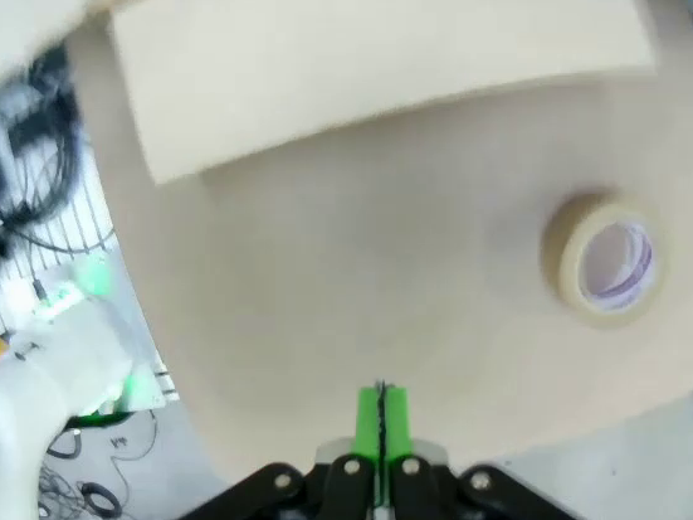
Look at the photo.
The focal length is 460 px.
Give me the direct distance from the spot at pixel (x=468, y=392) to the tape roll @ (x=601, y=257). 17.3 cm
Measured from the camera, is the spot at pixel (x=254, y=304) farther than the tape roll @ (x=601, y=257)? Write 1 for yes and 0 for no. 1
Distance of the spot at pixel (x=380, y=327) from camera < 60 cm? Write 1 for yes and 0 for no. 1
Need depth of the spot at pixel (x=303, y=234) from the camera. 38.5 cm
